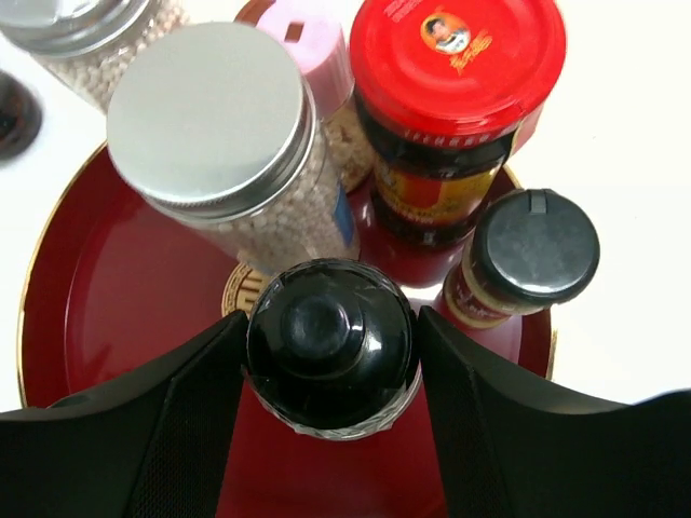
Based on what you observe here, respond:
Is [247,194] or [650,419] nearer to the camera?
[650,419]

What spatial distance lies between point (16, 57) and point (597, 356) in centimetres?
46.0

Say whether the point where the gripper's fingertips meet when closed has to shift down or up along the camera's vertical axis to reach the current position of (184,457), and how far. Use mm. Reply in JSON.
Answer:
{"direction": "down", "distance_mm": 23}

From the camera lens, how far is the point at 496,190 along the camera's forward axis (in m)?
0.242

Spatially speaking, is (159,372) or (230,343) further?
(230,343)

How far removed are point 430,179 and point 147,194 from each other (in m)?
0.097

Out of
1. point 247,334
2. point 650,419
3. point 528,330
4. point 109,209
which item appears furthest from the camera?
point 109,209

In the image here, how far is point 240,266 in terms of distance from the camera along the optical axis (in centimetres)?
26.3

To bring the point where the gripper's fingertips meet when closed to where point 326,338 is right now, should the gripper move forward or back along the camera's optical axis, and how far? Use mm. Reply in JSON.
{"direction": "back", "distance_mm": 34}

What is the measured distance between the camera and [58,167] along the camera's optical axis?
0.300m

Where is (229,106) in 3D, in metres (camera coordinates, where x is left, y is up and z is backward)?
(0.032, 0.042, -0.114)

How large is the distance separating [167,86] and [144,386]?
3.26 inches

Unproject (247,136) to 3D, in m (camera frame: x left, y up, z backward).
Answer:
(0.026, 0.033, -0.112)

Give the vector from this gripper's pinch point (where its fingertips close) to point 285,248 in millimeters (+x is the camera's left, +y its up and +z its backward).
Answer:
(18, 24, -7)

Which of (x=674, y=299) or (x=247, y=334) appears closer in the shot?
(x=247, y=334)

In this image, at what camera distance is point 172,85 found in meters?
0.118

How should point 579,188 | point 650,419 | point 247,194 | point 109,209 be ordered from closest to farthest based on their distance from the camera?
point 650,419 < point 247,194 < point 579,188 < point 109,209

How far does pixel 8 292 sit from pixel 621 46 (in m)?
0.436

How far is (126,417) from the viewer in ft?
0.226

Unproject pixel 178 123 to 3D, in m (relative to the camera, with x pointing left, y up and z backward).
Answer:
(0.046, 0.038, -0.115)

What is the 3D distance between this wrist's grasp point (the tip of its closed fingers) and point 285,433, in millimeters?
121

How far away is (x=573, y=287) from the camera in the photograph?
0.136 m

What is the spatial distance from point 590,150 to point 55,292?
0.343 m

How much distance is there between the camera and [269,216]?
0.429 ft

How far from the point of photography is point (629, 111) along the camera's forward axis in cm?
26.0

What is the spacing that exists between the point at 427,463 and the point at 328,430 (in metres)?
0.122

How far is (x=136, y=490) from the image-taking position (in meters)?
0.071
